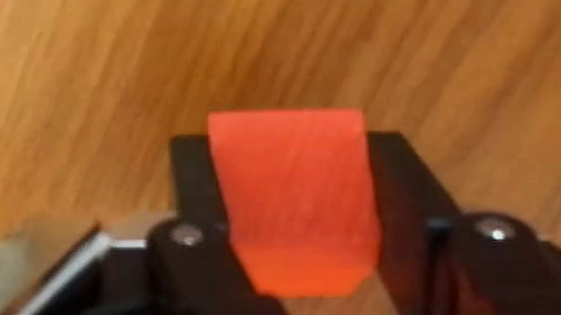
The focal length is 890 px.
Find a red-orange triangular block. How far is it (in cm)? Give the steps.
Position in the image: (290, 153)
Opposite edges: (284, 111), (310, 295)
Size in the image = sqrt((310 - 284)^2 + (295 - 111)^2) = 186 px
True size: about 3.3 cm
Depth = focal length * true size / size in the image = 890 * 3.3 / 186 = 15.8 cm
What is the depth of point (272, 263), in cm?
15.3
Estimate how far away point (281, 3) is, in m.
0.18
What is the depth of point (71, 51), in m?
0.18
